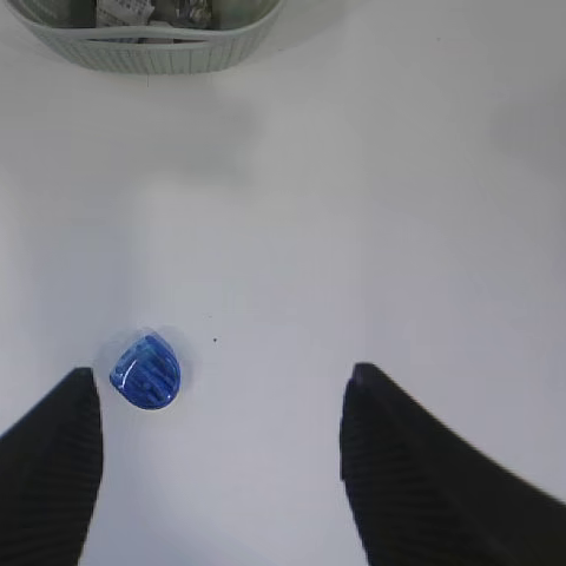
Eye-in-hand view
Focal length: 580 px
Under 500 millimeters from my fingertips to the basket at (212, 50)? Yes
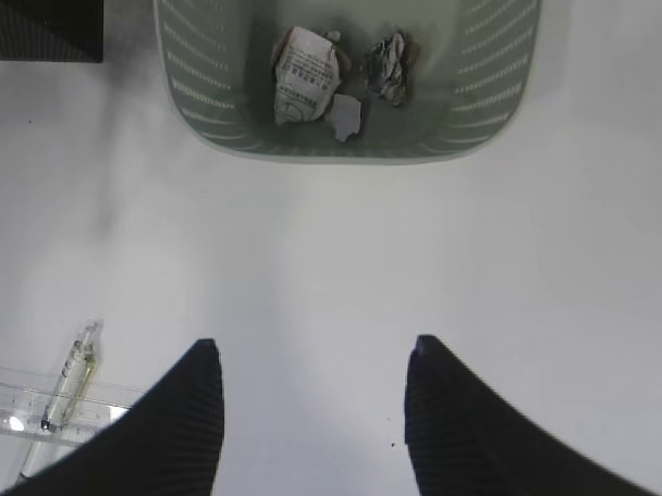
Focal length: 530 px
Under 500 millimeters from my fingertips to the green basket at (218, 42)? Yes
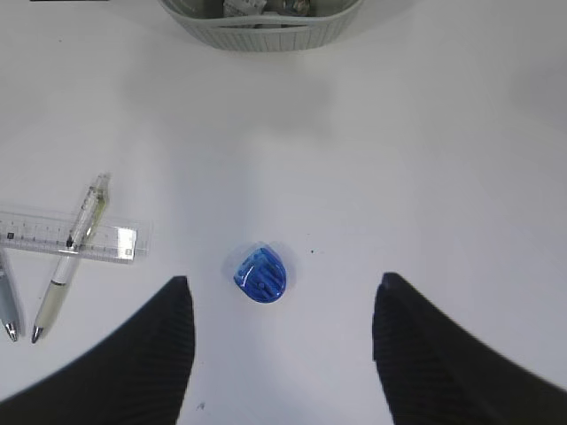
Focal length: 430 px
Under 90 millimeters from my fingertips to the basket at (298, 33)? No
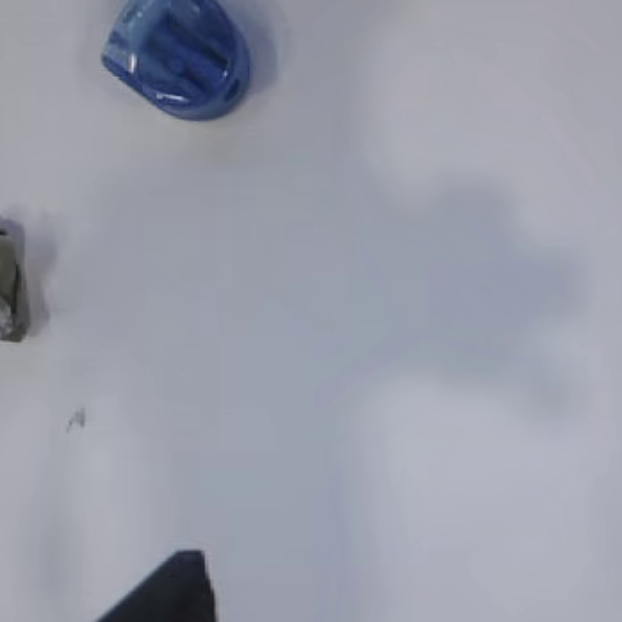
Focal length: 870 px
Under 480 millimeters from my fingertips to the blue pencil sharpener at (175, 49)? Yes
